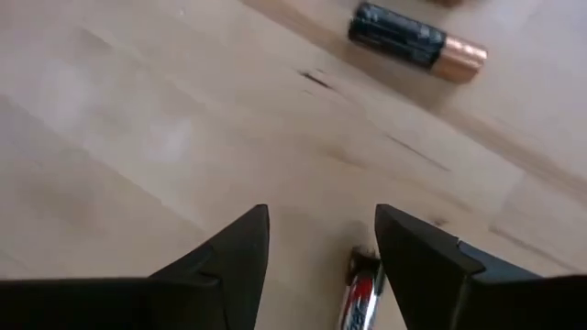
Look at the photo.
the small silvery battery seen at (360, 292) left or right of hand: Right.
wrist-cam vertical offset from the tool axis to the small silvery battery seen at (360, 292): 3.2 cm down.
